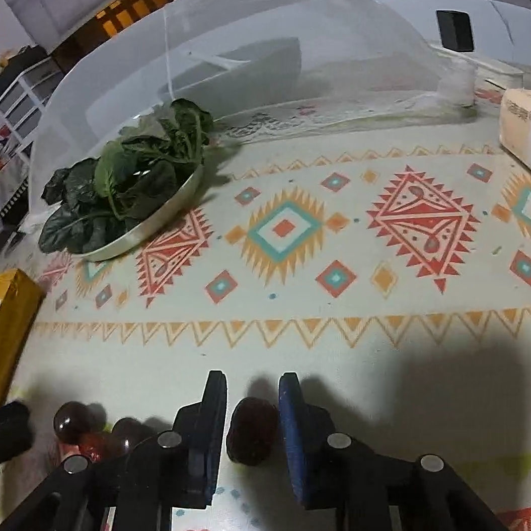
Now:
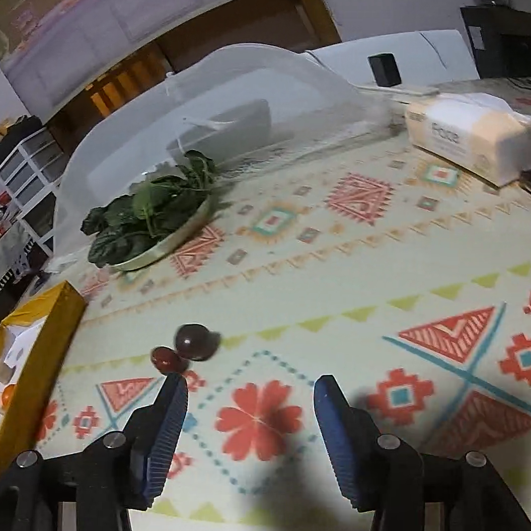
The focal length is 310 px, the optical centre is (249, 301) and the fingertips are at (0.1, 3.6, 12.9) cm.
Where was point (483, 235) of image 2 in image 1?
out of view
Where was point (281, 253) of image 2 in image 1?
[288, 303]
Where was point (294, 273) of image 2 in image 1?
[302, 355]
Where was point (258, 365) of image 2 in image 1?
[219, 509]
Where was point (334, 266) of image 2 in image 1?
[369, 363]
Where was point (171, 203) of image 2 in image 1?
[138, 182]
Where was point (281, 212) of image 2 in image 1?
[298, 215]
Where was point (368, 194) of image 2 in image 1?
[437, 218]
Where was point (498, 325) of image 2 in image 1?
out of view
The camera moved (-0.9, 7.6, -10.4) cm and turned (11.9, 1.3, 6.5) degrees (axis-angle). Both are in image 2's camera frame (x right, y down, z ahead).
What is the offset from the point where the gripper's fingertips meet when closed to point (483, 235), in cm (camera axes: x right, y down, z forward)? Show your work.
Same point in image 1: out of view, so can't triangulate
Estimated depth ≈ 18.0 cm
Right of the camera ≈ 17.7 cm
Down from the camera ≈ -5.0 cm
Offset = (right, down, depth) − fingertips = (17.7, -5.0, 18.0) − (0.1, 3.6, 12.9) = (17.6, -8.6, 5.1) cm
Between the fingers? no
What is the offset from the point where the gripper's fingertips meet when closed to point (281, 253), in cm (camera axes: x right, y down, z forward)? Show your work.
Same point in image 1: (288, 303)
Lens distortion: small
With the camera's turn undone = (288, 303) rotated by (-11.9, -1.3, -6.5) degrees = (285, 364)
Parallax in y = 364 − 253 = 111 px
Pixels from centre = 364 − 301 = 63 px
Depth = (focal length × move down − pixels from centre × move ahead) ÷ parallax = (310 × 7.6 − 63 × (-10.4)) ÷ 111 = (2356 − (-655.2)) ÷ 111 = 3011.2 ÷ 111 = 27.1 cm
Right of the camera = (x − centre x) × depth ÷ focal length = (281 − 249) × 27.1 ÷ 310 = 2.8 cm
Down from the camera = (y − centre y) × depth ÷ focal length = (253 − 301) × 27.1 ÷ 310 = -4.2 cm
Offset = (right, down, depth) − fingertips = (2.8, -4.2, 27.1) − (0.1, 3.6, 12.9) = (2.7, -7.8, 14.2) cm
Between the fingers? no
